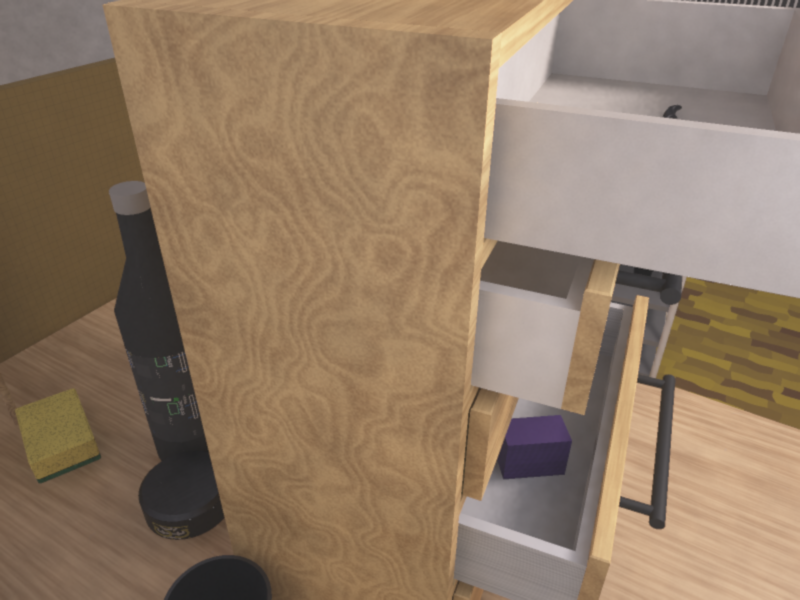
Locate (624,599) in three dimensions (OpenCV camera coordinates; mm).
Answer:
(194, 259, 546)

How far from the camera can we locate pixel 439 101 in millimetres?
246

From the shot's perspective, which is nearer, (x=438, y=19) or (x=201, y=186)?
(x=438, y=19)

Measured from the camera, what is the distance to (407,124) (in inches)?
10.08

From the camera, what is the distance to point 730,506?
2.056 ft

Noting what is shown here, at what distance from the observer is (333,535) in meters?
0.439

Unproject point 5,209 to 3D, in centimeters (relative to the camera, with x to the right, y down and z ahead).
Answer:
(-52.2, -12.0, 83.5)

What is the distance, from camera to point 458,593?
1.494 feet

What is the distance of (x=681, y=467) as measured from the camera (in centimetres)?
66.8

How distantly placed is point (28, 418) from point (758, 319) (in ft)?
7.894

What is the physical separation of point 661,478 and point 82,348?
71.4cm

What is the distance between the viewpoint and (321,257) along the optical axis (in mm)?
310

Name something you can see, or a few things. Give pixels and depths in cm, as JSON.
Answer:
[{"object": "can", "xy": [181, 496], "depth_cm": 59.1}, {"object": "sponge", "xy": [56, 435], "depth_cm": 65.8}]

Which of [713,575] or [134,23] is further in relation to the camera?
[713,575]

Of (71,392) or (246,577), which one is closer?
(246,577)

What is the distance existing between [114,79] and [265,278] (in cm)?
74.1

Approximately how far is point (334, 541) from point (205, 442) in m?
0.265

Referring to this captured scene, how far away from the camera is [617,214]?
265 millimetres
